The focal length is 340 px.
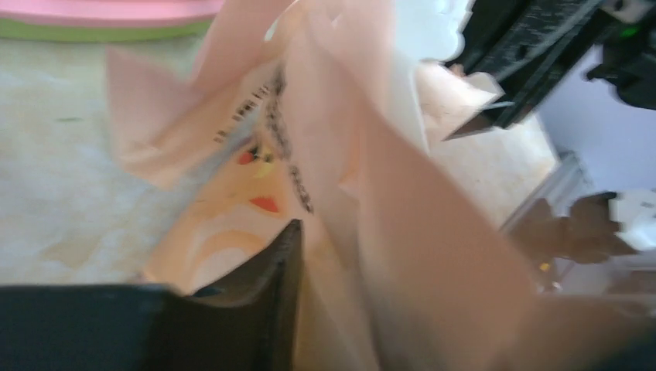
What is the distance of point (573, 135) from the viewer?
2.397ft

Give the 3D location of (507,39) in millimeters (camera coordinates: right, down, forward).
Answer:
(93, -78, 178)

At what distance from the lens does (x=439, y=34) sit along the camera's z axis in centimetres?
13.6

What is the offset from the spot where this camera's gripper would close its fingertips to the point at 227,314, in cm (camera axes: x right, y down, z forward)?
(-1.5, -0.1, -10.2)

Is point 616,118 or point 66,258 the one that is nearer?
point 66,258

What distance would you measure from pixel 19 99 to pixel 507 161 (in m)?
0.647

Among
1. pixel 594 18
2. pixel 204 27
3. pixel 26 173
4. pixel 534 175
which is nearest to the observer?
pixel 594 18

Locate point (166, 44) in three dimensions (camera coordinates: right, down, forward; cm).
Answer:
(-16.4, -13.9, 32.5)

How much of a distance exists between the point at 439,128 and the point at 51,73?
1.018ft

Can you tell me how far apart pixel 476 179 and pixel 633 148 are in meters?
0.401

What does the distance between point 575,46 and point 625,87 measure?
3.98 inches

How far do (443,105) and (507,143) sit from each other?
1.638 feet

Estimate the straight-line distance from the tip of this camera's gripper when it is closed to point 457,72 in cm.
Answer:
11.6

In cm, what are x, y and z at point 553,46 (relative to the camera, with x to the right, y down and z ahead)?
(11.8, -7.5, 17.7)

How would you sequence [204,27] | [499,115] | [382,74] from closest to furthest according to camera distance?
[382,74] → [499,115] → [204,27]

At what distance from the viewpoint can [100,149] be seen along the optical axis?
0.916ft

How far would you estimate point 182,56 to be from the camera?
1.087ft

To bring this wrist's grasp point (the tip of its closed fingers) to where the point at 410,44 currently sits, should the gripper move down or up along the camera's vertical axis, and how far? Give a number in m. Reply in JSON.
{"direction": "up", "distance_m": 0.076}

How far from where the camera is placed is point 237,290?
7.5cm

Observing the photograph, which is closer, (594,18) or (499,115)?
(594,18)

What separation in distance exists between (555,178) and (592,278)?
0.682ft

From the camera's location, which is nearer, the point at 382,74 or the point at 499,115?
the point at 382,74

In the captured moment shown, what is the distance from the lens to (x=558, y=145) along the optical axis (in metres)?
0.757

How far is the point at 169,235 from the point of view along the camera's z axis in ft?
0.957

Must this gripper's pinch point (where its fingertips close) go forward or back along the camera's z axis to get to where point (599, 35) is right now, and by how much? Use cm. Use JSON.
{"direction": "forward", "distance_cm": 2.8}

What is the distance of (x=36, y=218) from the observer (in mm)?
249

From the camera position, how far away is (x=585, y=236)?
1.508 feet
